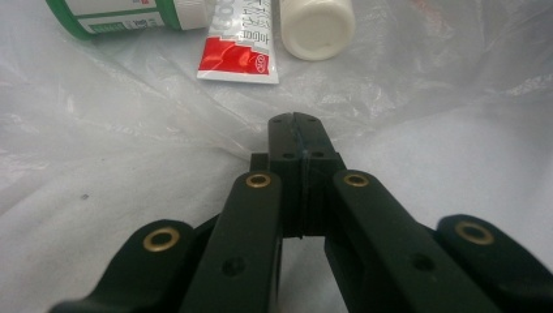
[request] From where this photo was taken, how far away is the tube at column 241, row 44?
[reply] 12.4 cm.
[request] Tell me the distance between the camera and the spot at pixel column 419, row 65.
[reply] 13.6 cm.
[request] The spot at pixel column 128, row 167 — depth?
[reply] 10.2 cm.
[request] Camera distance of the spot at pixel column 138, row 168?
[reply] 10.2 cm.
